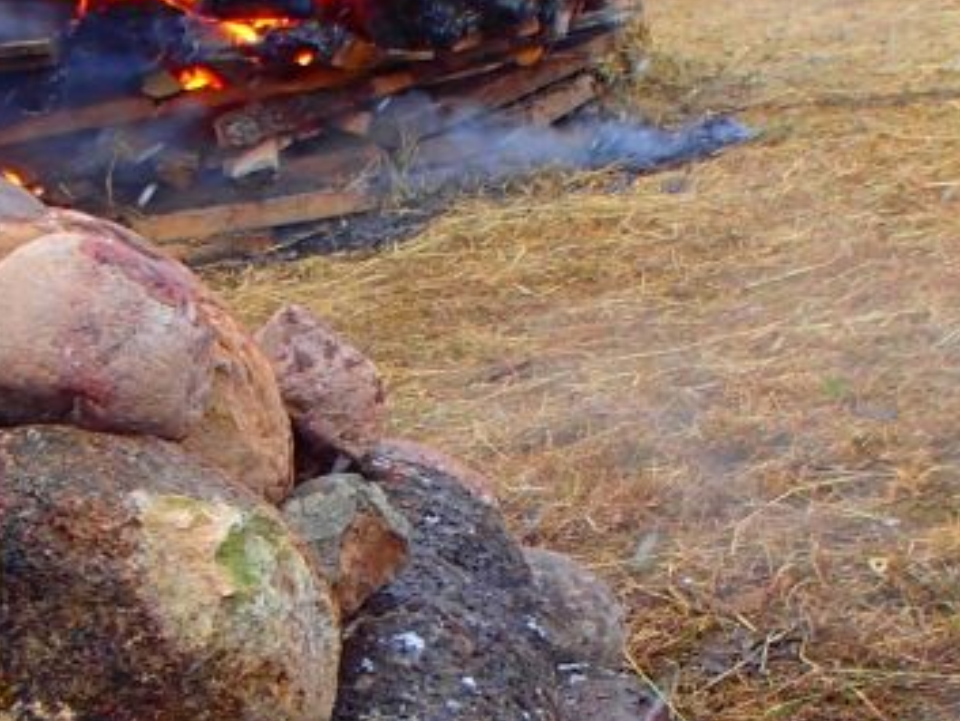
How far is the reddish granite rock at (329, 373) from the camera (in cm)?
308.4
